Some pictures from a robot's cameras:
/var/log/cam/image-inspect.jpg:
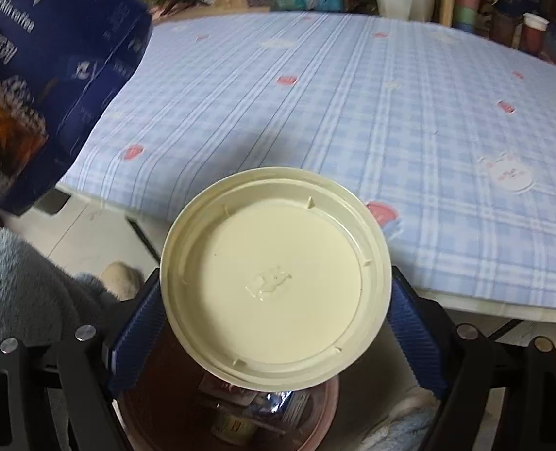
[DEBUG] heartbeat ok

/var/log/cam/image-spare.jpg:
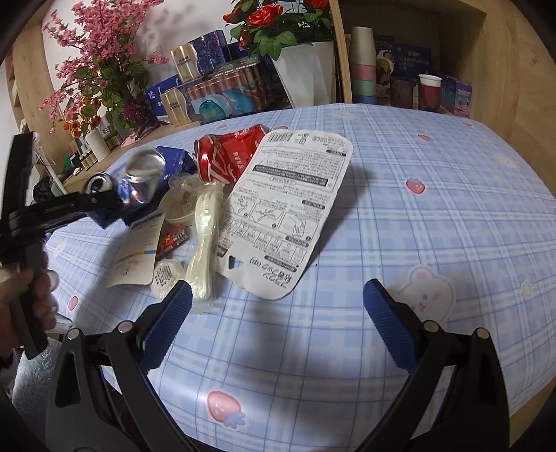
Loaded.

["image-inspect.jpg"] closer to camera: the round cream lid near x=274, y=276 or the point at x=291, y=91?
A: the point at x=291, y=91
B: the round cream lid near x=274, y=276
B: the round cream lid near x=274, y=276
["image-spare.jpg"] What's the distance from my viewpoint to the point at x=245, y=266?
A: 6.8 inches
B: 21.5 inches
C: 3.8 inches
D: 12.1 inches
A: 6.8 inches
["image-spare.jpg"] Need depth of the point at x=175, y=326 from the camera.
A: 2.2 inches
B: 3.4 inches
B: 3.4 inches
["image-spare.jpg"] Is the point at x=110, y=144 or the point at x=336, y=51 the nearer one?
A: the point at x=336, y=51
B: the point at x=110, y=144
A: the point at x=336, y=51
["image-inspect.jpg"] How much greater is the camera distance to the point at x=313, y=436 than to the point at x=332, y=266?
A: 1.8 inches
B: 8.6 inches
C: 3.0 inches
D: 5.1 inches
D: 5.1 inches
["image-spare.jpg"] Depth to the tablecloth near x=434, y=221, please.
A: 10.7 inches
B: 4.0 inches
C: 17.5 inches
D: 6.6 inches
D: 6.6 inches
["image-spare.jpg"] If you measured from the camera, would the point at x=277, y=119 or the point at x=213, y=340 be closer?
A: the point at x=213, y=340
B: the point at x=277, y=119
A: the point at x=213, y=340
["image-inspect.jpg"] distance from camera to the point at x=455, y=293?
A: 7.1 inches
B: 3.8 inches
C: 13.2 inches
A: 7.1 inches
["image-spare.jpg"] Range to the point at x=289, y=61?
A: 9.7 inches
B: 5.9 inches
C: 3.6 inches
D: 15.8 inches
D: 15.8 inches
